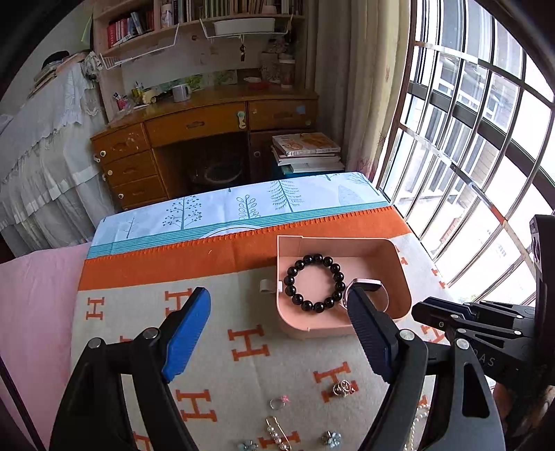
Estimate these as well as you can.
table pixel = 207,121
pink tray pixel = 398,277
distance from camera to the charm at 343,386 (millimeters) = 199
